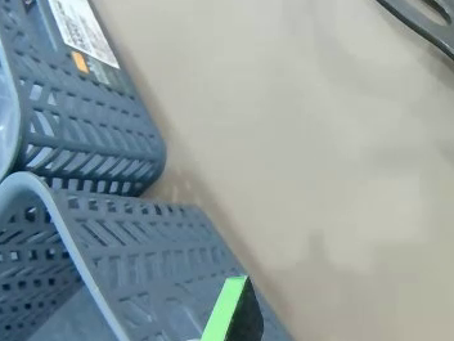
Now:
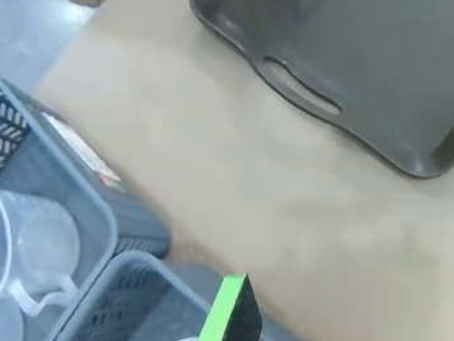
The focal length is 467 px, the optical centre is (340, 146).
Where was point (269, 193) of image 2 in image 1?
[312, 127]
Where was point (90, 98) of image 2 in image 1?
out of view
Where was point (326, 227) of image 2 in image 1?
[385, 199]
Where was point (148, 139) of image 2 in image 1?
[169, 20]
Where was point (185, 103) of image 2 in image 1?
out of view
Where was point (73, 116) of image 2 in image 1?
out of view
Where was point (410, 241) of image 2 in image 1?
out of view
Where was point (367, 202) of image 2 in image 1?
out of view
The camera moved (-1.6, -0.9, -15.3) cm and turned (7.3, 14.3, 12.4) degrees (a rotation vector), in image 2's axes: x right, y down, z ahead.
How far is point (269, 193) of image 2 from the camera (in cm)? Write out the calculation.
In image 1: (312, 127)
Lens distortion: small
Without the rotation = (312, 127) rotated by (-7.3, -14.3, -12.4) degrees = (194, 207)
Parallax in x = 194 - 269 = -75 px
Pixels from centre = 194 - 340 = -146 px
Depth = (focal length * move right - pixels from centre * move ahead) / parallax = (467 * (-1.6) - (-146) * (-15.3)) / (-75) = (-747.2 - 2233.8) / (-75) = -2981 / (-75) = 39.7 cm
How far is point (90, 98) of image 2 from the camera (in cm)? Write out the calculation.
In image 1: out of view, so can't triangulate
Depth by eye: about 42.0 cm
